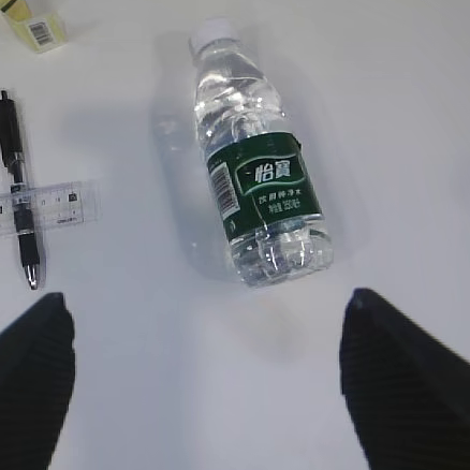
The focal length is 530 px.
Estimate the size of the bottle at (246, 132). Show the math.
Actual size ≈ 17.6 cm
Edge pixels: (213, 19), (290, 278)
Size in the image = √((290 − 213)² + (278 − 19)²) = 270 px
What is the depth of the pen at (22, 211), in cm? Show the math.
Actual size ≈ 14.4 cm
Edge pixels: (1, 94), (36, 289)
Size in the image = √((36 − 1)² + (289 − 94)²) = 198 px
Distance from the camera = focal length × actual size ÷ size in the image = 530 × 14.4 ÷ 198 = 38.5 cm
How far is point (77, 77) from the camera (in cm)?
39.1
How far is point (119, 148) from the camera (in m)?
0.38
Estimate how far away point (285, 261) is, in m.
0.29
